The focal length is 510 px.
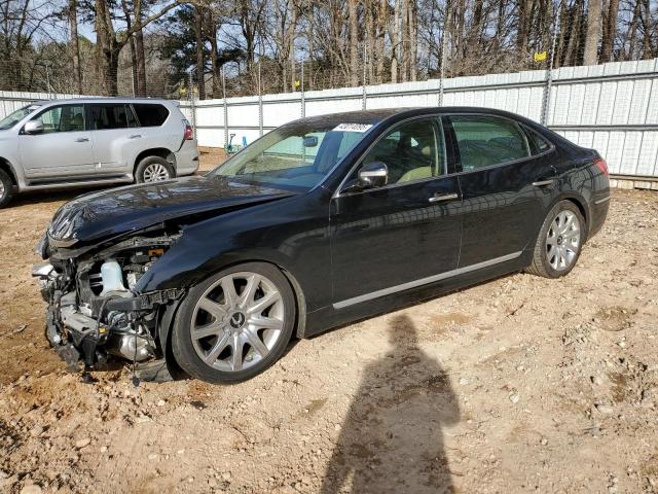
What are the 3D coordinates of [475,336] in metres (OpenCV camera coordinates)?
(1.09, 0.66, 3.76)

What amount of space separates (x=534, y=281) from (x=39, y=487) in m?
4.13

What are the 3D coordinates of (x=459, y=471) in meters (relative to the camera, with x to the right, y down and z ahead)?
(0.60, 1.04, 2.36)

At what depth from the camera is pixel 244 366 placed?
3.09 meters

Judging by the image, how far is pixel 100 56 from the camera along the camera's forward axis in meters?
22.2

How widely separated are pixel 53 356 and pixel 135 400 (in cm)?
91

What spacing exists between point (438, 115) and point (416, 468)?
2.65 meters

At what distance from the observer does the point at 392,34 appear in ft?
75.4

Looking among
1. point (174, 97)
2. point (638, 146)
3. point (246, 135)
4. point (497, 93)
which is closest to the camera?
point (638, 146)

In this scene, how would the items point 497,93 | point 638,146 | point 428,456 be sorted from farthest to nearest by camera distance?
1. point 497,93
2. point 638,146
3. point 428,456

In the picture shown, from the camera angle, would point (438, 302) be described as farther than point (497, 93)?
No

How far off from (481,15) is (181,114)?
17205 millimetres

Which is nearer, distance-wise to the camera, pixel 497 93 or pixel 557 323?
pixel 557 323

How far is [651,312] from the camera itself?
405cm

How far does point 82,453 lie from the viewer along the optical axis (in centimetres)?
251

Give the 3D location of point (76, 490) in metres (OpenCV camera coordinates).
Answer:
(-1.13, 1.09, 2.27)

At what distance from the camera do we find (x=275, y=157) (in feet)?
13.7

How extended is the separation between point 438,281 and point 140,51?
30.2m

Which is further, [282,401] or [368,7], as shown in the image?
[368,7]

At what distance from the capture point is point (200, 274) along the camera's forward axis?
2816 mm

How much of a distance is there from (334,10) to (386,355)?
89.6 feet

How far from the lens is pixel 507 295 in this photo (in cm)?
448

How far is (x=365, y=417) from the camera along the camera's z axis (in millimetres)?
2793
